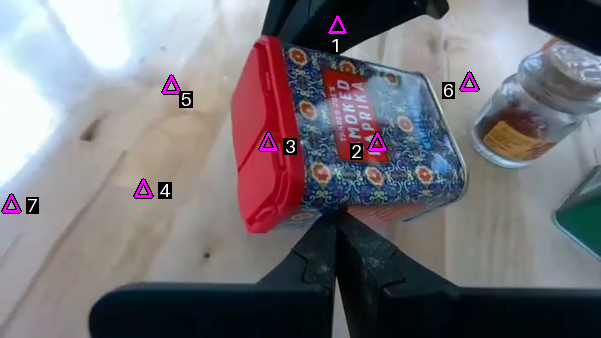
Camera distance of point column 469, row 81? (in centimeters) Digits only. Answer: 21.9
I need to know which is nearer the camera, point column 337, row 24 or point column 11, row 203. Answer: point column 337, row 24
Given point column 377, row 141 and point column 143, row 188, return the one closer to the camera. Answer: point column 377, row 141
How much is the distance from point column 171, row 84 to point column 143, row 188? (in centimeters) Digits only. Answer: 7.5
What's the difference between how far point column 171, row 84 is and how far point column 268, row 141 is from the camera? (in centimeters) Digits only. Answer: 9.1
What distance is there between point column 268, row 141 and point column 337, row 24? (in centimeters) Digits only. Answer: 5.5
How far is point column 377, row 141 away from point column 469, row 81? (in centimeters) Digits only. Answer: 15.4
